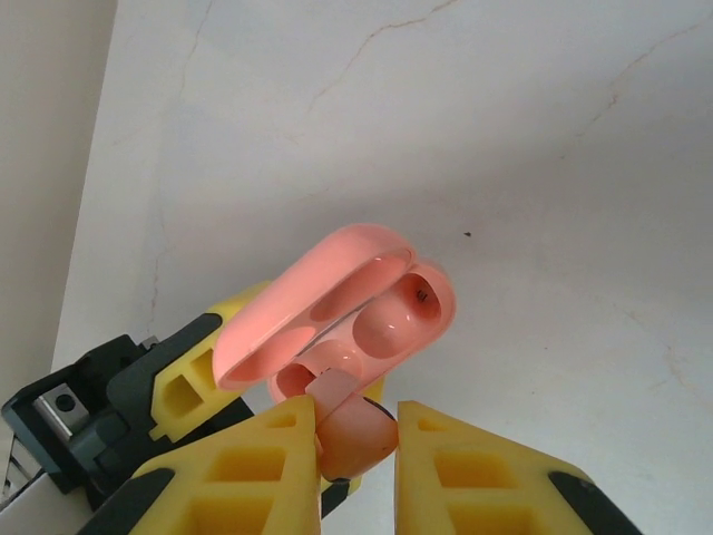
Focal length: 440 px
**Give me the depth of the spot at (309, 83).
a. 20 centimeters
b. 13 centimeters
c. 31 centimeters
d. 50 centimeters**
c. 31 centimeters

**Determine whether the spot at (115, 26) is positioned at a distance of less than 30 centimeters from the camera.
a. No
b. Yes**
a. No

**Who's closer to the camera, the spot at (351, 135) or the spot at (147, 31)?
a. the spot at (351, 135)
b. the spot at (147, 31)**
a. the spot at (351, 135)

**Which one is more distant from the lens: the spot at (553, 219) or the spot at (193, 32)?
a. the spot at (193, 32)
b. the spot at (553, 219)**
a. the spot at (193, 32)

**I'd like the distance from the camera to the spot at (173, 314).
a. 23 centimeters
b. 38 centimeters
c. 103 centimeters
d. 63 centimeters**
b. 38 centimeters

